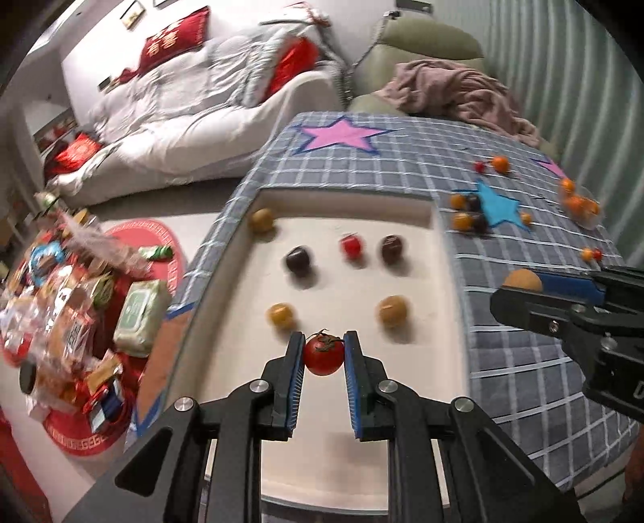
the surface at x=342, y=85 or the surface at x=464, y=344 farther away: The surface at x=342, y=85
distance from camera to the surface at x=377, y=85: 1054 millimetres
depth to the surface at x=222, y=292: 216 millimetres
the surface at x=145, y=122 range from camera: 1261 millimetres
Euclidean the surface at x=145, y=122–the surface at x=464, y=344: 2219 millimetres
depth of the surface at x=155, y=234: 609 millimetres
the surface at x=276, y=451 distance to camera: 142 millimetres
